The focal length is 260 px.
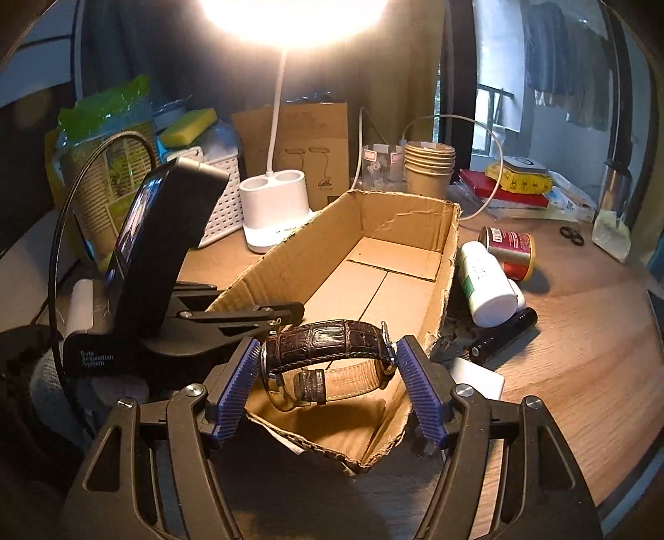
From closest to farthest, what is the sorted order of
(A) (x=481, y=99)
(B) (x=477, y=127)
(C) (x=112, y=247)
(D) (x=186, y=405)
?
(D) (x=186, y=405)
(C) (x=112, y=247)
(A) (x=481, y=99)
(B) (x=477, y=127)

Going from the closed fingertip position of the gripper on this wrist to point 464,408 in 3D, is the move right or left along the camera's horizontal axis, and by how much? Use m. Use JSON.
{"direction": "right", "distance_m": 0.041}

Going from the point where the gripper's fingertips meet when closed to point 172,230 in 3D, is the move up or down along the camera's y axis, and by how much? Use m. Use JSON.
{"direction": "up", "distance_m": 0.054}

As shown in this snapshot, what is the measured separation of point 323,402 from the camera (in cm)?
12.6

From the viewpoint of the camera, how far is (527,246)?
21.6 cm

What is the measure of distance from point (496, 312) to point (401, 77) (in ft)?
1.42

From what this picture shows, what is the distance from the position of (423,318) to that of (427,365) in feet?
0.45

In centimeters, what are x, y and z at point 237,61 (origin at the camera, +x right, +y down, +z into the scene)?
(-16.7, -38.0, 32.5)

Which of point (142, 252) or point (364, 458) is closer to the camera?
point (142, 252)

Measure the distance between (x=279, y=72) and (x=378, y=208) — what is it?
7.94 inches

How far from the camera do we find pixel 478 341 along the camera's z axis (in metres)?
0.18

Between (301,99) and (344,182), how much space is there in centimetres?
17.4

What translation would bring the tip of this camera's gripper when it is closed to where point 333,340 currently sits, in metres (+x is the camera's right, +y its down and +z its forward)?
(0.001, -0.007, -0.023)

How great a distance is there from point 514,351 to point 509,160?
38.1 centimetres

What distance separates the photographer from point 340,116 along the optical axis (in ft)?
0.96

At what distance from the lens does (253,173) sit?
367 millimetres

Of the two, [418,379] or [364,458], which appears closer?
[418,379]

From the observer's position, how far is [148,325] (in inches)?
3.73

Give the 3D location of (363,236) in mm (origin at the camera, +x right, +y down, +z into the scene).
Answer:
(44, -44, 325)

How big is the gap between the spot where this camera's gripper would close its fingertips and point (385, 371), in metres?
0.03

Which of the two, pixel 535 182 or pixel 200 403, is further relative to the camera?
pixel 535 182

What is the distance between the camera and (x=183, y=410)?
6.1 centimetres

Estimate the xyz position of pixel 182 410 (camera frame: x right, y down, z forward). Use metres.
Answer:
(-0.045, 0.043, 0.061)

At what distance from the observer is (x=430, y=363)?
0.290 ft

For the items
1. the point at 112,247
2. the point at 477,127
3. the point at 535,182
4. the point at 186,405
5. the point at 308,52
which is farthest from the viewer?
the point at 477,127

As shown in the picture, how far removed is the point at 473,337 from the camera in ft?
0.64

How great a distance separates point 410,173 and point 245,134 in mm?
244
